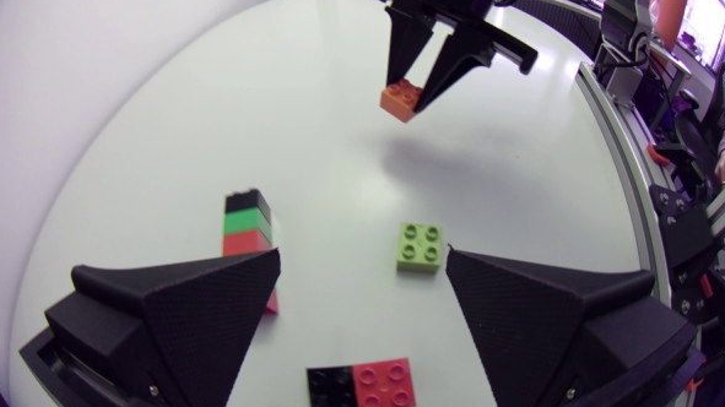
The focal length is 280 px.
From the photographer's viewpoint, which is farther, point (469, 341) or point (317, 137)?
point (317, 137)

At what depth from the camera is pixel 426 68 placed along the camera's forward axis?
357mm

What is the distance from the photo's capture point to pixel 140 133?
0.336 metres

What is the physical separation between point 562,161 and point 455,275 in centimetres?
24.9

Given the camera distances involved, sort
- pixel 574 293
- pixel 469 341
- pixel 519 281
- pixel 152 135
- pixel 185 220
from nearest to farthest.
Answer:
1. pixel 574 293
2. pixel 519 281
3. pixel 469 341
4. pixel 185 220
5. pixel 152 135

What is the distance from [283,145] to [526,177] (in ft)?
0.839

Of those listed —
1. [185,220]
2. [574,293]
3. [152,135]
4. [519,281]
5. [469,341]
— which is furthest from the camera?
[152,135]

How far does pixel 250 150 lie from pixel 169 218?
0.389 feet

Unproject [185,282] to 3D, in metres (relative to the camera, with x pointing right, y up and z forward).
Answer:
(-0.039, -0.018, 0.052)

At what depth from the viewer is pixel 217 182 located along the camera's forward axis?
265mm

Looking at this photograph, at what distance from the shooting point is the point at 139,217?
0.808 feet

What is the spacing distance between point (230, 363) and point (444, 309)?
15.8cm

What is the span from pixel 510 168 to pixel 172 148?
15.99 inches

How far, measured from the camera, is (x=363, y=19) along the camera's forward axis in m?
0.481

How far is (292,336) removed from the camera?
182mm

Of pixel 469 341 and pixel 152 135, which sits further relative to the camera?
pixel 152 135

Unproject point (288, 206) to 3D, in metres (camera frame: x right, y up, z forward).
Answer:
(-0.066, -0.003, 0.244)

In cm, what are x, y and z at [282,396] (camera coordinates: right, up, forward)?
(-5.5, -13.8, 15.7)

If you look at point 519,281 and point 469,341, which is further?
point 469,341

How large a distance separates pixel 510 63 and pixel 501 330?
0.449m

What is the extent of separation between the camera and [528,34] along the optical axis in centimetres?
44.4

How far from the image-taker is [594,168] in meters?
0.243

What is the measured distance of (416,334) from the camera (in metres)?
0.179
